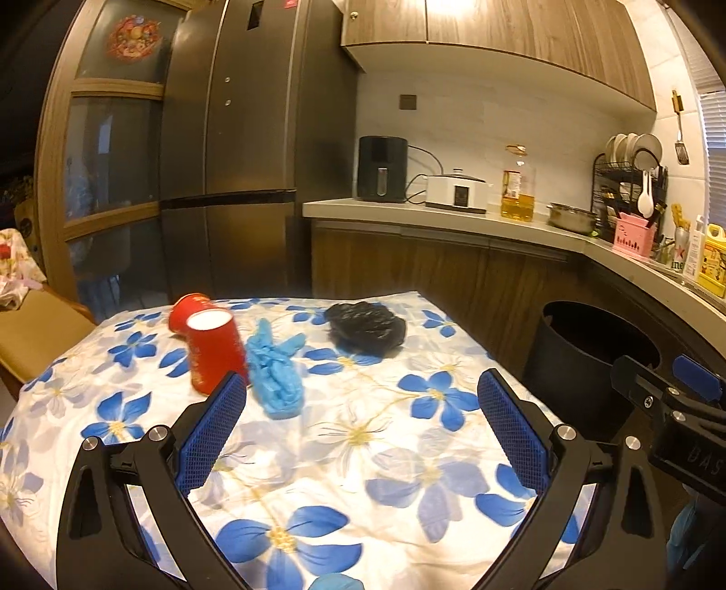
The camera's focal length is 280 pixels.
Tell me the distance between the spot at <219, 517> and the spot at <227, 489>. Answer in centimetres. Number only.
2.9
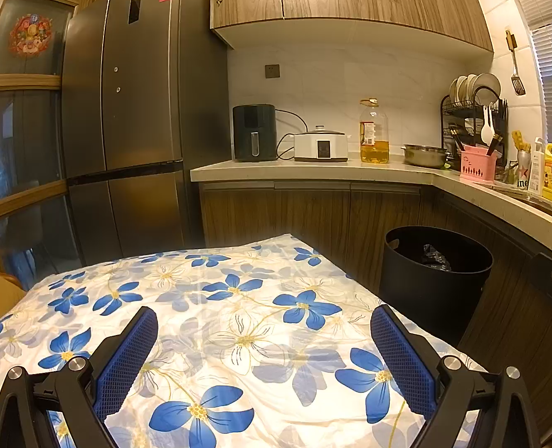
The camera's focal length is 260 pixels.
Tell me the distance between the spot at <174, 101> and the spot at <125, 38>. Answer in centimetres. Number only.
41.3
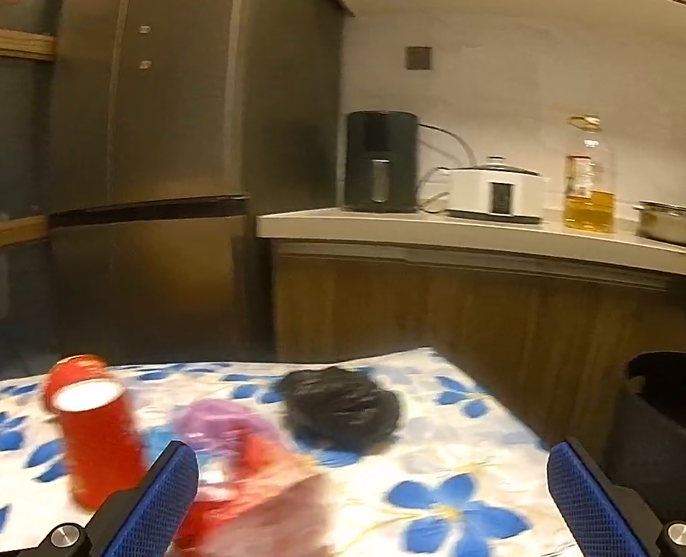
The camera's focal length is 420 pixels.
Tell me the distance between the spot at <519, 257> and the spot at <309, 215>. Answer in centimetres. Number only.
47.6
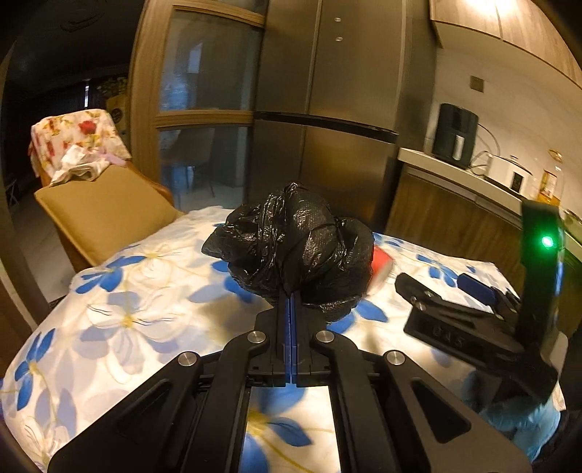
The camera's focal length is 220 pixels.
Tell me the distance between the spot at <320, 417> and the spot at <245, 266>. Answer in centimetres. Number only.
12.2
